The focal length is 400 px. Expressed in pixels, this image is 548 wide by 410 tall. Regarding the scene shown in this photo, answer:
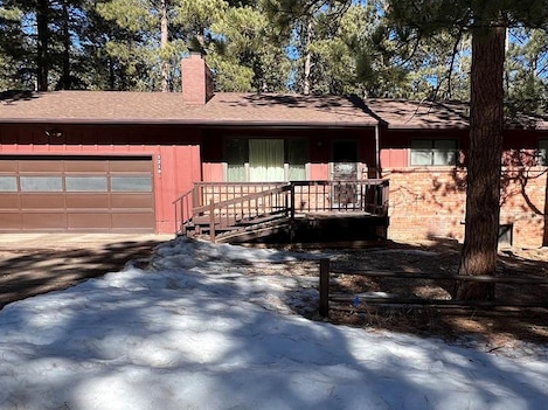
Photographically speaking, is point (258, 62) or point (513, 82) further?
point (258, 62)

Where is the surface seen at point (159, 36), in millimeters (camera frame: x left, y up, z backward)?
(5719, 8446, -20758)

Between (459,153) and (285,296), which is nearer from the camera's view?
(285,296)

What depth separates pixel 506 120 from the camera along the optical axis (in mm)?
11168

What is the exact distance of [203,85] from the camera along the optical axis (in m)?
12.3

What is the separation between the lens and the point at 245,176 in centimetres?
1173

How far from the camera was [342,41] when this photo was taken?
5907 mm

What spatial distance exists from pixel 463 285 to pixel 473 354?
183cm

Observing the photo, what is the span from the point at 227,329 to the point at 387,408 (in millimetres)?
1616

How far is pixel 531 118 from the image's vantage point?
11.4 metres

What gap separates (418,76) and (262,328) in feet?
64.7

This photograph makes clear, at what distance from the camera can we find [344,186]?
455 inches

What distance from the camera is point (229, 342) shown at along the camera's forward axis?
135 inches

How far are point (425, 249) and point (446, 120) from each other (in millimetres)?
4022

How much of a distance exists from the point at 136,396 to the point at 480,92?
16.8 ft

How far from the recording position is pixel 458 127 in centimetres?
1091

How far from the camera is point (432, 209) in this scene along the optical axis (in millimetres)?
11091

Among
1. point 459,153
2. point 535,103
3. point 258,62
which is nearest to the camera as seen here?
point 535,103

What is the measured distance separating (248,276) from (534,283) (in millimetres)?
3853

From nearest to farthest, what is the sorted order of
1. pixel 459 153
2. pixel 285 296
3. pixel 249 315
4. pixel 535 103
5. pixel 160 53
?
1. pixel 249 315
2. pixel 285 296
3. pixel 535 103
4. pixel 459 153
5. pixel 160 53

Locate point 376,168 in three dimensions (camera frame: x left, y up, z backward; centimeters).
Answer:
(-289, 101, -1121)

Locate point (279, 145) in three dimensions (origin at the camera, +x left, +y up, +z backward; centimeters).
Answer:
(-19, 172, -1177)
